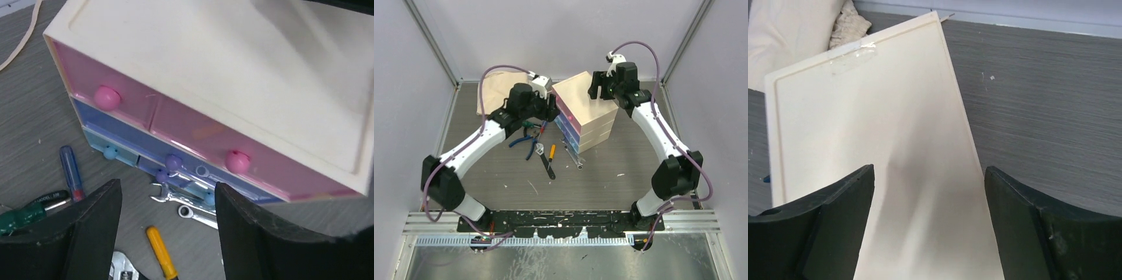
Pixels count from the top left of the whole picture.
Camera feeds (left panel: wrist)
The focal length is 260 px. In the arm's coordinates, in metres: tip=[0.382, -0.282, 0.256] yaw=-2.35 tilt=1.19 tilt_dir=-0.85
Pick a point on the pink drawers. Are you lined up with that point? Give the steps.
Pink drawers: pixel (129, 107)
Going straight down, the gripper lands at: (138, 215)
Gap right in the image ~ -0.025 m
Gap up in the image ~ 0.068 m
Image right, in the arm's axes = (cos(yaw), sin(yaw)) = (cos(-2.35), sin(-2.35)) = (-0.703, -0.711)
Image up, in the arm's axes = (-sin(yaw), cos(yaw)) = (0.711, -0.703)
Move = gap right * image right + gap up * image up = -0.025 * (-0.703, -0.711) + 0.068 * (0.711, -0.703) = (0.066, -0.030) m
New position = tip + move = (0.382, -0.282) + (0.066, -0.030) = (0.448, -0.312) m
Length of the move = sqrt(0.066**2 + (-0.030)**2) = 0.072 m
Lined up (within 0.02 m)? 0.072 >= 0.02, so no
